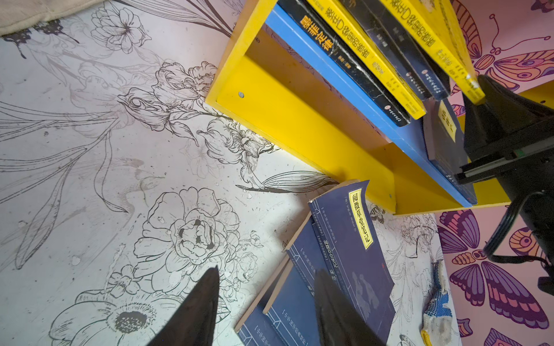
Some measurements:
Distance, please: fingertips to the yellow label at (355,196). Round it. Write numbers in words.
eleven inches

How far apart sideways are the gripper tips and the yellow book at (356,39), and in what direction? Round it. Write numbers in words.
right by three inches

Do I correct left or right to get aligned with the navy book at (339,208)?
right

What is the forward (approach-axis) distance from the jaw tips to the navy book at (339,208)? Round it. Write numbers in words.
seven inches

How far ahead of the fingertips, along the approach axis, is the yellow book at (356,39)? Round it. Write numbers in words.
six inches

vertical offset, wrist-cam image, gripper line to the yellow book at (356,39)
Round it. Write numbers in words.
up by four inches

